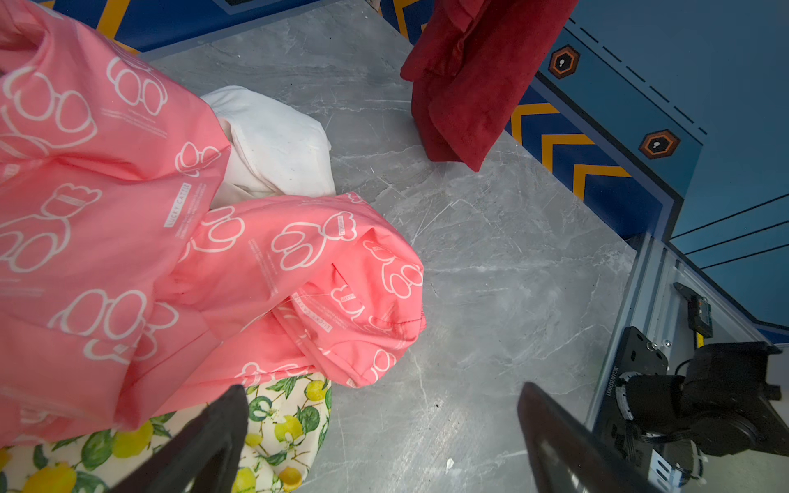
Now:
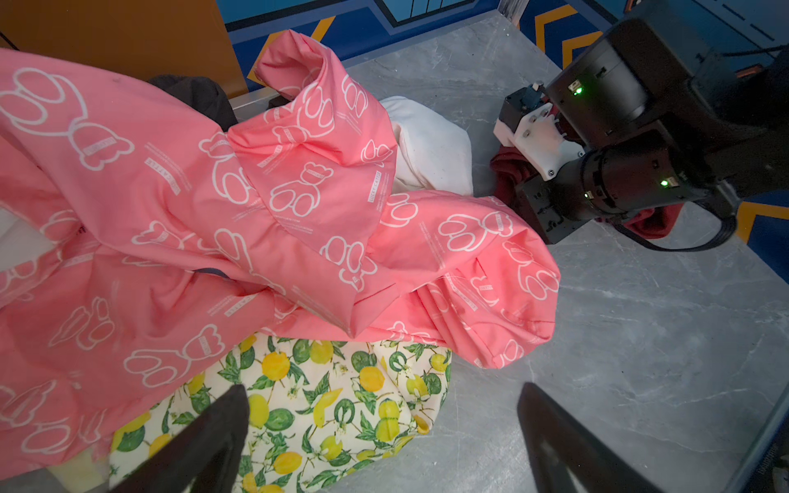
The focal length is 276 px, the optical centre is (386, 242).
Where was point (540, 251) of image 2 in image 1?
[397, 246]
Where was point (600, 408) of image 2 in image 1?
[484, 382]
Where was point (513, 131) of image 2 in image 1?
moved
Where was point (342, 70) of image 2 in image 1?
[108, 51]
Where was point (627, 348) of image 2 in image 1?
[502, 316]
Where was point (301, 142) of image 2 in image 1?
[46, 156]
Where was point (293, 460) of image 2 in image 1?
out of view
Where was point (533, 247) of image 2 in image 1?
[388, 244]
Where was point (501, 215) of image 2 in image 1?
[344, 216]
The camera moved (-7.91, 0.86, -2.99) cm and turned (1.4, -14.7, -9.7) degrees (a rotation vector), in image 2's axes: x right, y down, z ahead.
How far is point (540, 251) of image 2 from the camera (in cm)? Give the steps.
In image 1: (397, 246)
Lens distortion: small
Without the rotation = (397, 246) rotated by (-1.4, 14.7, 9.7) degrees = (468, 261)
Disparity in x = 468 − 540 = -72 px
Pixels from centre = 468 − 386 = 82 px
Depth = (focal length × move right − pixels from centre × move ahead) ÷ disparity = (276 × (-7.91) − 82 × (-2.99)) ÷ (-72) = (-2183.16 − (-245.18)) ÷ (-72) = -1937.98 ÷ (-72) = 26.9 cm
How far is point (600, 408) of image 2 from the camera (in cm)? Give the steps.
In image 1: (484, 382)
Lens distortion: small, but non-square pixels can throw off triangulation
Estimated depth ≈ 31.2 cm
